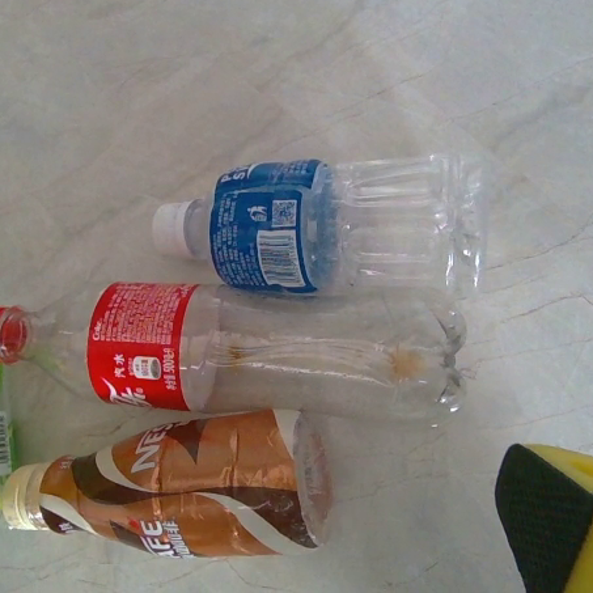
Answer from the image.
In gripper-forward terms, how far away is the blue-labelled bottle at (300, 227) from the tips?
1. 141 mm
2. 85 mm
1
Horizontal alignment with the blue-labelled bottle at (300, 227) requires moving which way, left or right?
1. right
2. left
1
